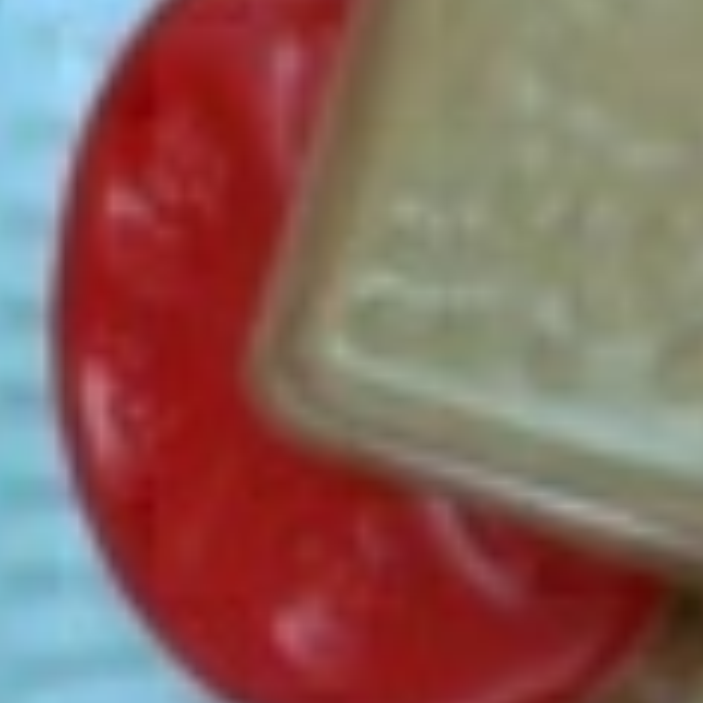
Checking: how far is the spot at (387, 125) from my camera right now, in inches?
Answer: 4.4 inches
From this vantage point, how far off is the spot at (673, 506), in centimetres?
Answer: 10.0 centimetres
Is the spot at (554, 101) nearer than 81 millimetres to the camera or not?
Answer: nope
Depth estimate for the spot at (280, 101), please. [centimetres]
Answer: 14.1 centimetres
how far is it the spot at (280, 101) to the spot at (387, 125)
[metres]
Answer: 0.030 metres
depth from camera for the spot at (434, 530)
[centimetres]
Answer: 13.0 centimetres
